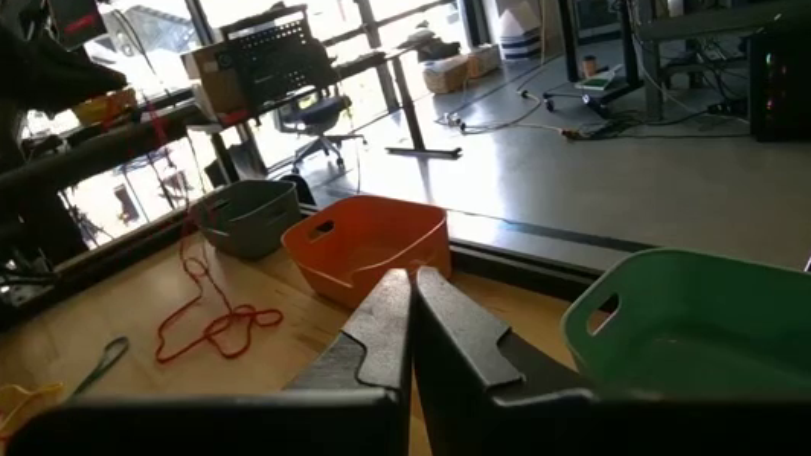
1. Determine the axial distance between the fingertips and the orange basket at (371, 235). Use inches.
14.8 inches.
2. sideways offset the orange basket at (371, 235) vs gripper
Use inches.
0.4 inches left.
3. Lateral offset direction of the green basket at (723, 328) relative to the TCP: left or right?
Right.
4. quick one: wrist camera frame, up or down for the fingers to point at the green basket at (723, 328)
Down.
5. How far is the green basket at (723, 328) from where the picture was taken, in inches?
10.7 inches.
